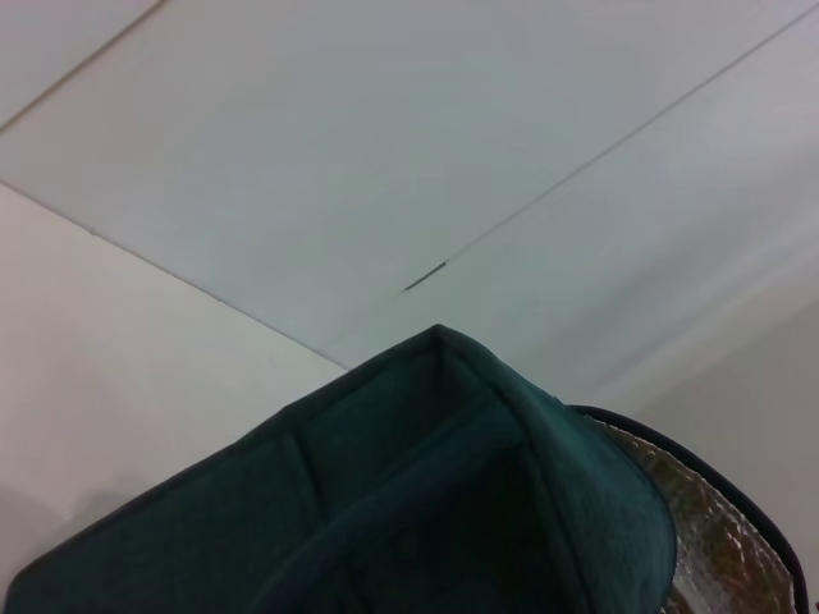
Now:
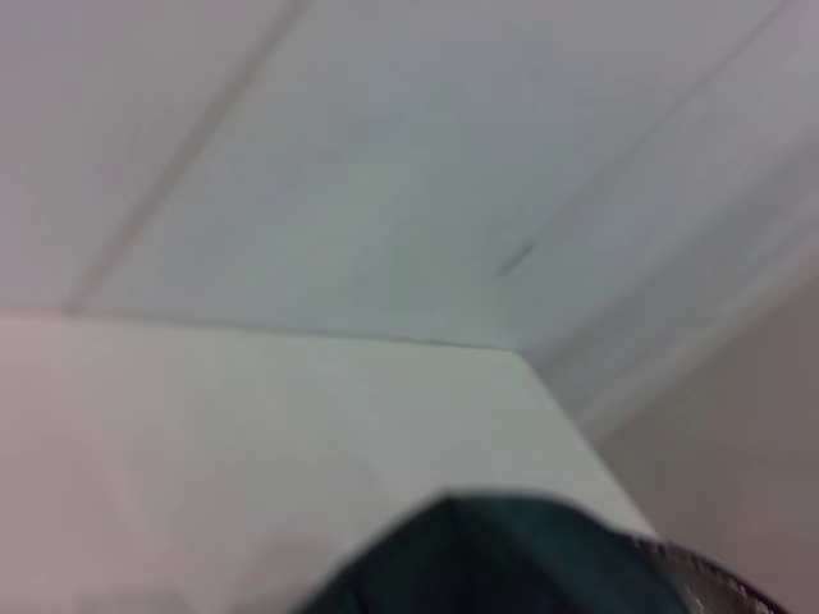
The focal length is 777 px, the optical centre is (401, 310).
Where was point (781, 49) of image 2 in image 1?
[691, 125]
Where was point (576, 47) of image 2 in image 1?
[544, 39]
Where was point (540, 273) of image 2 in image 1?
[441, 302]
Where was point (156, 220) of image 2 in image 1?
[104, 65]
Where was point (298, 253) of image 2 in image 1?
[233, 178]
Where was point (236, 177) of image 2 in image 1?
[203, 45]
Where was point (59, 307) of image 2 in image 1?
out of view
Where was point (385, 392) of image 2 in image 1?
[277, 377]
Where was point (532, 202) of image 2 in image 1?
[459, 210]
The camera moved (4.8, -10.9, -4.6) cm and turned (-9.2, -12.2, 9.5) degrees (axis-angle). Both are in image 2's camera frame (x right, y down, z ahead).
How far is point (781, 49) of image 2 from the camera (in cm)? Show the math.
Match in image 1: (691, 125)
Lens distortion: small
Without the rotation = (691, 125) rotated by (9.2, 12.2, -9.5) degrees = (871, -113)
Disparity in y = -113 − 49 = -162 px
Pixels from centre = -113 − 310 = -423 px
Depth = (focal length × move down − pixels from centre × move ahead) / disparity = (777 × (-10.9) − (-423) × (-4.6)) / (-162) = (-8469.3 − 1945.8) / (-162) = -10415.1 / (-162) = 64.3 cm
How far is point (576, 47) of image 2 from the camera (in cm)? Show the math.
Match in image 1: (544, 39)
Lens distortion: small
Without the rotation = (544, 39) rotated by (9.2, 12.2, -9.5) degrees = (677, -171)
Disparity in y = -171 − 47 = -218 px
Pixels from centre = -171 − 310 = -481 px
Depth = (focal length × move down − pixels from centre × move ahead) / disparity = (777 × (-10.9) − (-481) × (-4.6)) / (-218) = (-8469.3 − 2212.6) / (-218) = -10681.9 / (-218) = 49.0 cm
